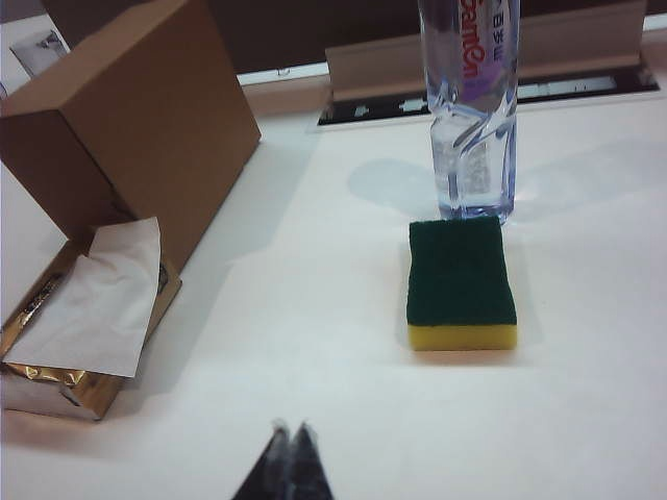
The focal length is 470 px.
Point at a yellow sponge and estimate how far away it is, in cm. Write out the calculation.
Location: (461, 284)
Edge pixels: (409, 283), (509, 283)
Apparent size = 509 - 409 = 100 px
Real size ~ 6.7 cm
Distance = focal length * real size / apparent size = 470 * 6.7 / 100 = 31.5 cm
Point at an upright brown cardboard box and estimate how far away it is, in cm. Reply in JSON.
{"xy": [129, 125], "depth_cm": 38.7}
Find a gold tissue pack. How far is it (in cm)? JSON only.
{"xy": [74, 333], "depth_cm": 33.6}
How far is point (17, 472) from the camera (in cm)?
33.1
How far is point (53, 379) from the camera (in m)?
0.316
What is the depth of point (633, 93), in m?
0.490
